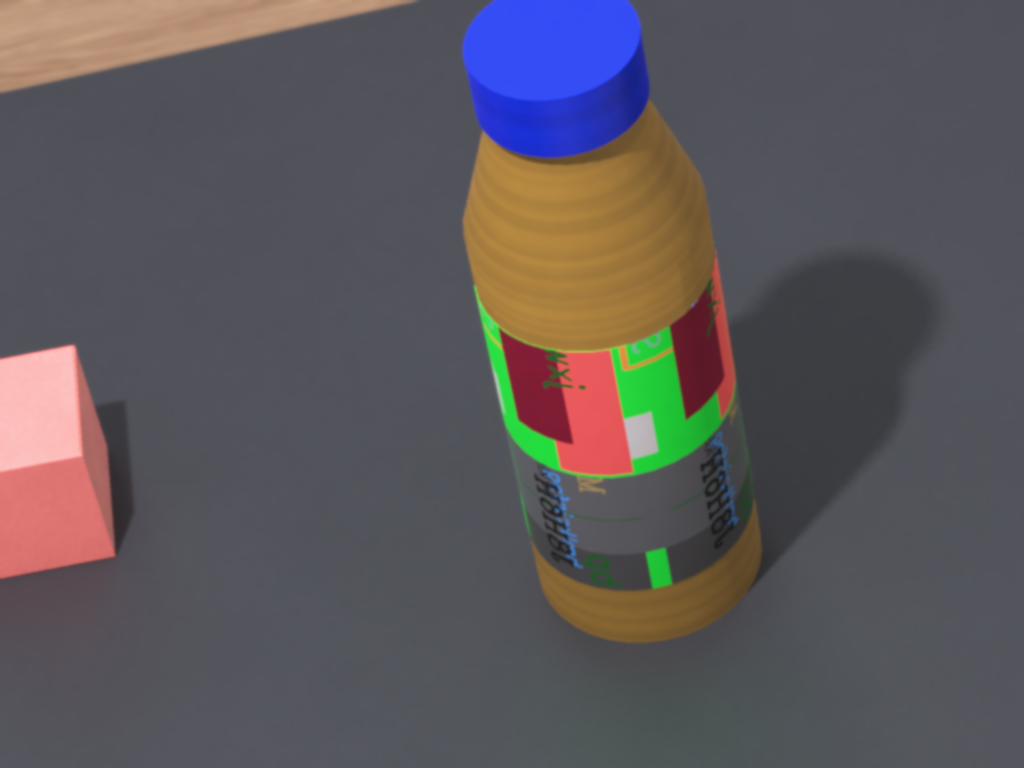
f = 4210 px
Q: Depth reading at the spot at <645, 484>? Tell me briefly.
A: Around 0.754 metres.
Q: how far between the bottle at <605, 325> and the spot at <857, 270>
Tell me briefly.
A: Somewhere around 0.132 metres.
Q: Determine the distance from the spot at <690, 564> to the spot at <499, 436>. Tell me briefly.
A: Roughly 0.069 metres.
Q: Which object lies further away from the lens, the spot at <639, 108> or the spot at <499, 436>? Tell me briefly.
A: The spot at <499, 436> is more distant.
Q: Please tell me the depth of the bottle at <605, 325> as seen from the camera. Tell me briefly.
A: 0.724 metres from the camera.
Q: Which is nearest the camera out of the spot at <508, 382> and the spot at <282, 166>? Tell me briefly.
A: The closer one is the spot at <508, 382>.
